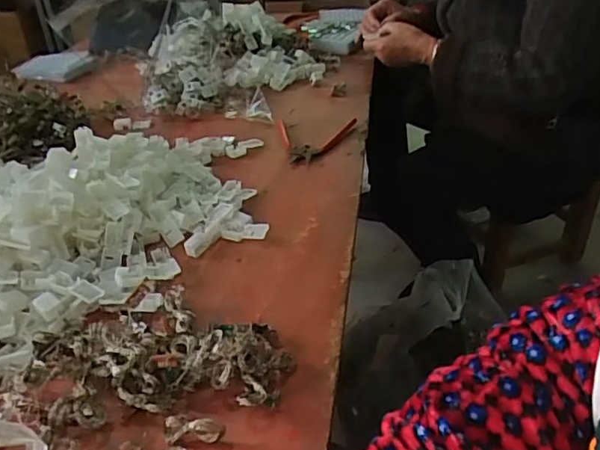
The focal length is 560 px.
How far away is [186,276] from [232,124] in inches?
13.82

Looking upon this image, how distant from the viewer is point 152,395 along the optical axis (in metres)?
0.43

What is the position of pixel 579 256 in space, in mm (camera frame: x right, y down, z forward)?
(698, 77, 1388)

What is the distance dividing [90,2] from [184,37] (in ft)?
1.16

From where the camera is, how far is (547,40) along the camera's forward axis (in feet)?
2.82

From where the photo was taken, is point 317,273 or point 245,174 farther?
point 245,174

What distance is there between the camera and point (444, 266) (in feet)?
3.29

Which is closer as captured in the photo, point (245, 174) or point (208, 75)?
point (245, 174)

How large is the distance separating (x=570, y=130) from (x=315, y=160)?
0.52 meters

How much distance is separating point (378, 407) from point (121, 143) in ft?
1.73

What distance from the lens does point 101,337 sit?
0.46 m

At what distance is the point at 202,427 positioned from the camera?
1.321 feet

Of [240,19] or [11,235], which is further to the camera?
[240,19]

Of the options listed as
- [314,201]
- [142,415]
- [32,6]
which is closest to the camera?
[142,415]

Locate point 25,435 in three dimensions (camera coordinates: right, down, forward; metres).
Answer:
(-0.180, 0.138, 0.374)

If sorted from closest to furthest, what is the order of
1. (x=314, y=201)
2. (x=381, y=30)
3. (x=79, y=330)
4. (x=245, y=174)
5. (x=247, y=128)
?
(x=79, y=330), (x=314, y=201), (x=245, y=174), (x=247, y=128), (x=381, y=30)

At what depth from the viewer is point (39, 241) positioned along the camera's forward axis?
22.02 inches

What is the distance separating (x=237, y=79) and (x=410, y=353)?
21.10 inches

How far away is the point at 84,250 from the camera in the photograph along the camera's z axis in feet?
1.93

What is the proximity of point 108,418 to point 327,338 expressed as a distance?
18.4cm

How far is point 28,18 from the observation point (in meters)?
2.54

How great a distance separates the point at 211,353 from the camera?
0.44 m

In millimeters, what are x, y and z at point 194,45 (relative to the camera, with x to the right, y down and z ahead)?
(-189, -322, 1011)
